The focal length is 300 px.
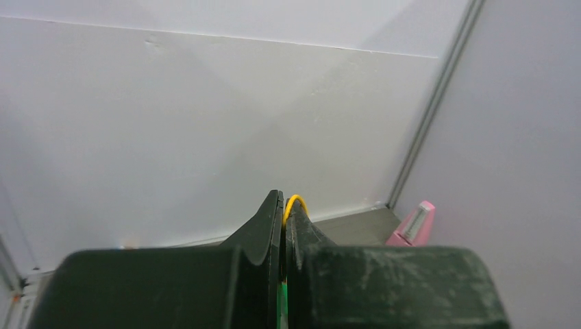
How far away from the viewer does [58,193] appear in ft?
2.161

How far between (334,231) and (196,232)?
1.482 feet

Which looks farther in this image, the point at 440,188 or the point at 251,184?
the point at 440,188

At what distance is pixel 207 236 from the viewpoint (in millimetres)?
913

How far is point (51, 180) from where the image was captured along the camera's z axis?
636 mm

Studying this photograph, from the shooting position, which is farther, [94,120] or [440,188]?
[440,188]

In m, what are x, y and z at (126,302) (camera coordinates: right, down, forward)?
(-0.017, 0.014, 0.030)

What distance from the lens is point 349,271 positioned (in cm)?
3.3

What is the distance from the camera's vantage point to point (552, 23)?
0.682m

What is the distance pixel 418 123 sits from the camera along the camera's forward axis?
3.356 ft

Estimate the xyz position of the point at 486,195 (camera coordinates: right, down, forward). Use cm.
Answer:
(57.5, 8.7, 86.1)

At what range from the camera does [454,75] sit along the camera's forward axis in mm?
914

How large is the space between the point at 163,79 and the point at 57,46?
0.178m

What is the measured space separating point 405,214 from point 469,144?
36.6 centimetres

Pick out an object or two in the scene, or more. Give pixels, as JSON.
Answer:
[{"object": "yellow cable", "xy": [288, 209]}]

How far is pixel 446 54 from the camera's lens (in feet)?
2.947

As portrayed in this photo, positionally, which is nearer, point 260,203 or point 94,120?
point 94,120

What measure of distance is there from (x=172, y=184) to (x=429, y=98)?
838 mm
